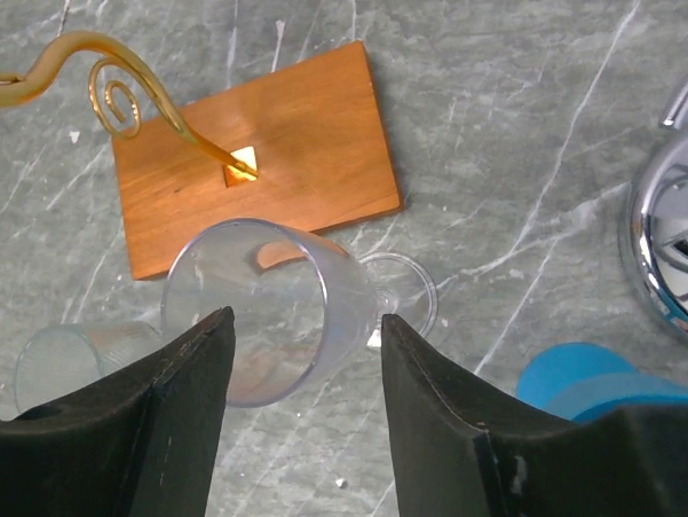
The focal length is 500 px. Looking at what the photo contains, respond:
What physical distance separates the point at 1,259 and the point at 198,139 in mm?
274

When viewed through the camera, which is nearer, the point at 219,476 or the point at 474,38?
the point at 474,38

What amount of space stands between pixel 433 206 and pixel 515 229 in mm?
55

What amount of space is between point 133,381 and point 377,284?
26.1 centimetres

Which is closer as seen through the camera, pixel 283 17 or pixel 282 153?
pixel 282 153

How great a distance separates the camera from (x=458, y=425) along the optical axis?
6.6 cm

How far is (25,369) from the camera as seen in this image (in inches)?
11.10

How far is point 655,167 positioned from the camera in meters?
0.288

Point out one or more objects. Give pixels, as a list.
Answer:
- clear wine glass [271,307]

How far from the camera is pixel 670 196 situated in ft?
0.931

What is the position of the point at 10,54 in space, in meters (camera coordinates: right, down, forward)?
(-0.317, -0.194, 0.456)

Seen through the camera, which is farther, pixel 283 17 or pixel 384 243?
pixel 283 17

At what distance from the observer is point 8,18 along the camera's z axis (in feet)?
1.511

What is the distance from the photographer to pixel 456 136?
0.337 m

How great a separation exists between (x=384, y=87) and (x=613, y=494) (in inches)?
13.63

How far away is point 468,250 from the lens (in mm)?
329

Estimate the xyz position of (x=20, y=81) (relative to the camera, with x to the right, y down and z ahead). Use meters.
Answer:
(-0.119, -0.065, 0.176)

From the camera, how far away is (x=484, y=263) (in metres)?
0.326
